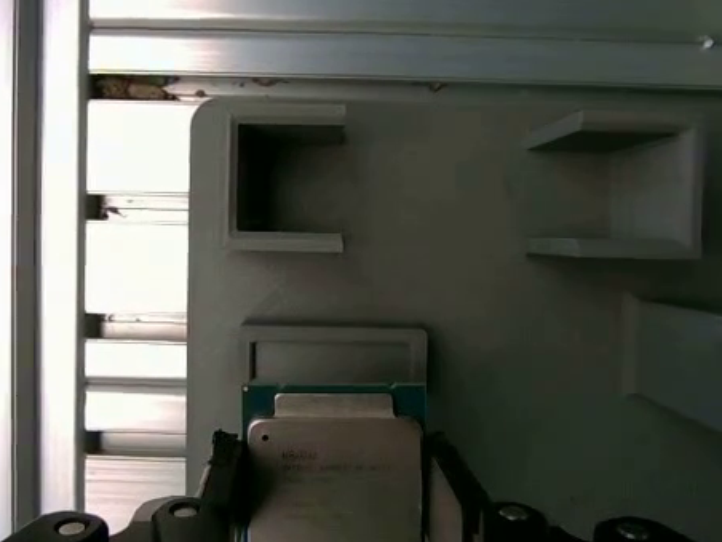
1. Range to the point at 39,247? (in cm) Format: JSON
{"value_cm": 20}
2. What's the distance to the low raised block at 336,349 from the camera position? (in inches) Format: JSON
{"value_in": 8}
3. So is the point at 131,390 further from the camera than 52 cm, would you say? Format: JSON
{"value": false}
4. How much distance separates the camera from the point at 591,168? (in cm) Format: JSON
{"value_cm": 21}
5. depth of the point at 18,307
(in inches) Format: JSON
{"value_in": 8}
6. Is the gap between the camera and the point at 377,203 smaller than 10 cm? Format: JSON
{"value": false}
